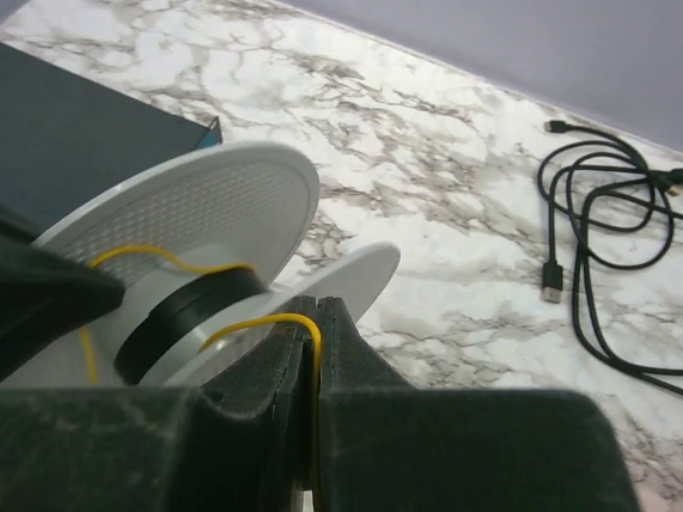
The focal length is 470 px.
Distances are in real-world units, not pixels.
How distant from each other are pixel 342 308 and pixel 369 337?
315mm

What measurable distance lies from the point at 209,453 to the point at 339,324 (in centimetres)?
7.4

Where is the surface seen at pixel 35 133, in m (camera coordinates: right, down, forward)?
(-0.299, -0.120, 0.450)

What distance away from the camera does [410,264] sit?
0.475 m

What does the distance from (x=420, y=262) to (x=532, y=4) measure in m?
0.317

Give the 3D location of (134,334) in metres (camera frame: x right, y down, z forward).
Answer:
(-0.086, 0.033, 0.195)

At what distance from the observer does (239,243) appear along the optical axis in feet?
0.744

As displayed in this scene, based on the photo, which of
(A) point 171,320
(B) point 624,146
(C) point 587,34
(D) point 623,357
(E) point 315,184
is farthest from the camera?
(B) point 624,146

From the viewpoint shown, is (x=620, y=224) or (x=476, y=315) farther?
(x=620, y=224)

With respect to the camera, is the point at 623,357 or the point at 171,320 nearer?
the point at 171,320

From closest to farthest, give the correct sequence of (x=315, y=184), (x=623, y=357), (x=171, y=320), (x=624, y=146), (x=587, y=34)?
1. (x=171, y=320)
2. (x=315, y=184)
3. (x=623, y=357)
4. (x=587, y=34)
5. (x=624, y=146)

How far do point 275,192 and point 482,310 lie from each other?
0.303 meters

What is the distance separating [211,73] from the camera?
0.563 m

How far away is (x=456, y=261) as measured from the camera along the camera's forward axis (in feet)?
1.583

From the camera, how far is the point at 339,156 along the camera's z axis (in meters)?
0.527

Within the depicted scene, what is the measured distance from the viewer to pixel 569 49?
1.768ft

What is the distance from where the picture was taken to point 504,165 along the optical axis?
544 mm

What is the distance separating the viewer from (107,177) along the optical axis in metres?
0.437

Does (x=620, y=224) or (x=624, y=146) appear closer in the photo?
(x=620, y=224)

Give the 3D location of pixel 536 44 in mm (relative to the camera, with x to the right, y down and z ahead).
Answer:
(232, -251, 550)

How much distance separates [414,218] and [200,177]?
350mm

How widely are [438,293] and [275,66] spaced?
0.345m

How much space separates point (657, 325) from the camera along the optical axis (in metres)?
0.473
